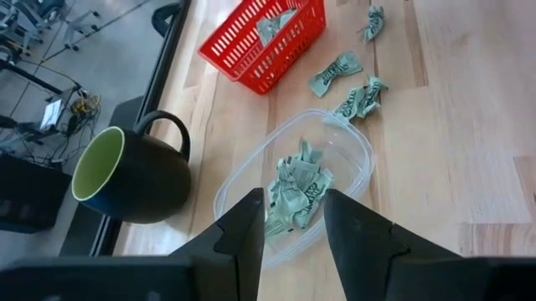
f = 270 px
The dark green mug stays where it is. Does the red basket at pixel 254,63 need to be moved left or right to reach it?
left
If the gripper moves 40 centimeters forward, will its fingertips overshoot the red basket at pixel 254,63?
yes
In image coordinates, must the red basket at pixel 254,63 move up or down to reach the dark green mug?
down
